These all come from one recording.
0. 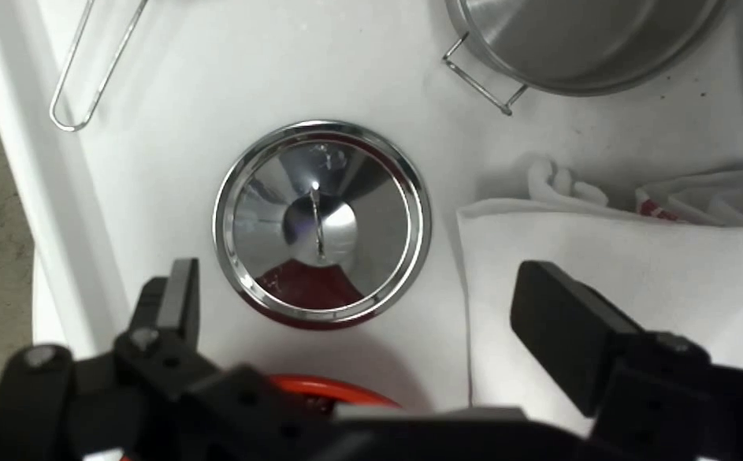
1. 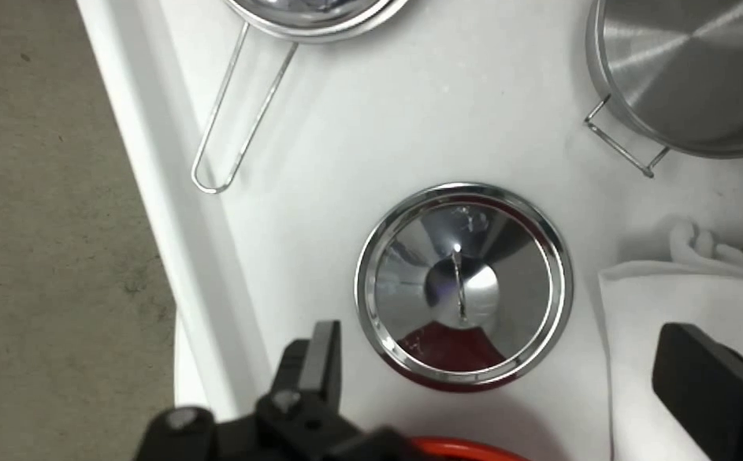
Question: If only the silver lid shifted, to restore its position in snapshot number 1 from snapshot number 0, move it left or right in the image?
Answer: right

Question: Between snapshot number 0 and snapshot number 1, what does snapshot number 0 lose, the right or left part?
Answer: left

